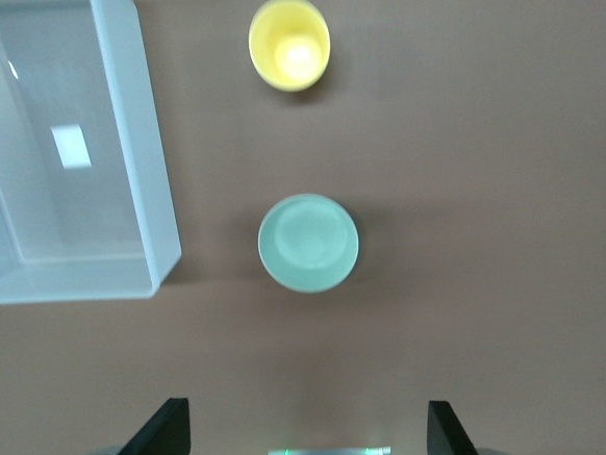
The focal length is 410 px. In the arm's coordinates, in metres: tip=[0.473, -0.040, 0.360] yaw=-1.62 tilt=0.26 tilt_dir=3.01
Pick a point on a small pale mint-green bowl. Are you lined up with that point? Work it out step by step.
Small pale mint-green bowl: pixel (308, 236)
Where the gripper would land: (333, 206)
Offset right in the picture ~ -0.033 m
Offset up in the picture ~ -0.044 m
Picture right, in the arm's axes = (cos(yaw), sin(yaw)) = (cos(-1.62), sin(-1.62)) = (-0.049, -0.999)
Picture up, in the arm's axes = (-sin(yaw), cos(yaw)) = (0.999, -0.049)
Move = offset right * picture right + offset up * picture up = -0.033 * (-0.049, -0.999) + (-0.044) * (0.999, -0.049) = (-0.042, 0.035) m
New position = tip + move = (0.473, -0.040) + (-0.042, 0.035) = (0.431, -0.005) m
Length of the move = sqrt((-0.042)**2 + 0.035**2) = 0.055 m
Lined up (within 0.02 m)? 0.055 >= 0.02, so no
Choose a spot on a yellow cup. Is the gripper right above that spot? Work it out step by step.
Yellow cup: pixel (289, 42)
Where the gripper would land: (333, 206)
Offset right in the picture ~ -0.045 m
Offset up in the picture ~ 0.184 m
Picture right, in the arm's axes = (cos(yaw), sin(yaw)) = (cos(-1.62), sin(-1.62)) = (-0.049, -0.999)
Picture up, in the arm's axes = (-sin(yaw), cos(yaw)) = (0.999, -0.049)
Move = offset right * picture right + offset up * picture up = -0.045 * (-0.049, -0.999) + 0.184 * (0.999, -0.049) = (0.186, 0.036) m
New position = tip + move = (0.473, -0.040) + (0.186, 0.036) = (0.659, -0.004) m
Length of the move = sqrt(0.186**2 + 0.036**2) = 0.189 m
Lined up (within 0.02 m)? 0.189 >= 0.02, so no
